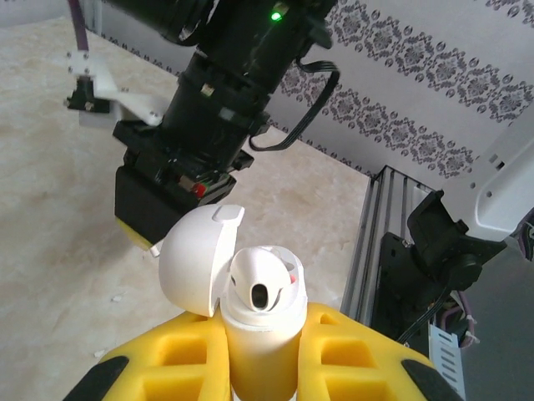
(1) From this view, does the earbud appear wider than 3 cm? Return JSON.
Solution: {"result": false}
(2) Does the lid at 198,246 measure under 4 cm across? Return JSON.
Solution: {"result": true}
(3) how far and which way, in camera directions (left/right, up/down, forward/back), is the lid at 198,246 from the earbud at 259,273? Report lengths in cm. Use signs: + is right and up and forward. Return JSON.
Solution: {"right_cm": -1.3, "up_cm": 0.6, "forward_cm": -0.1}
